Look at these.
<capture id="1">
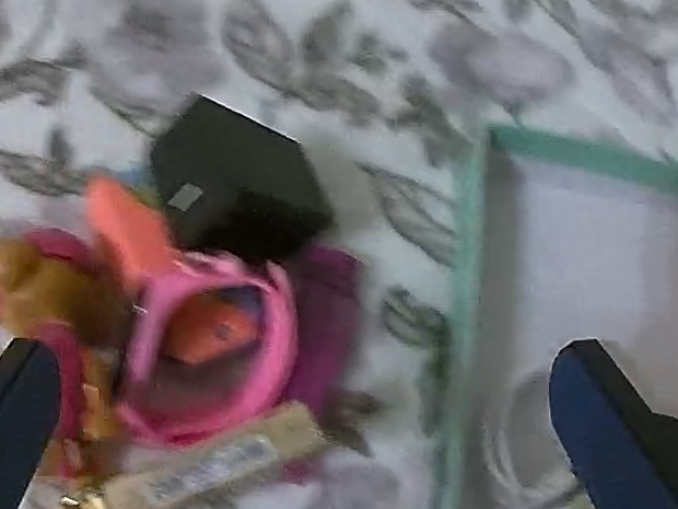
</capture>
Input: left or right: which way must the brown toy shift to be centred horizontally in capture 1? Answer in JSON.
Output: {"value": "right"}
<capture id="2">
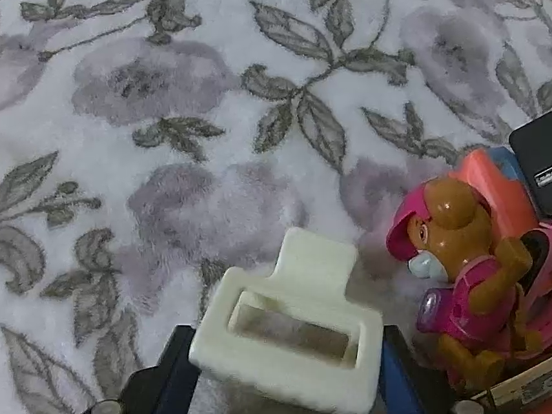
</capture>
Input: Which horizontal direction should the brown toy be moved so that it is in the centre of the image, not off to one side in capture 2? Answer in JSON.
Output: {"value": "left"}
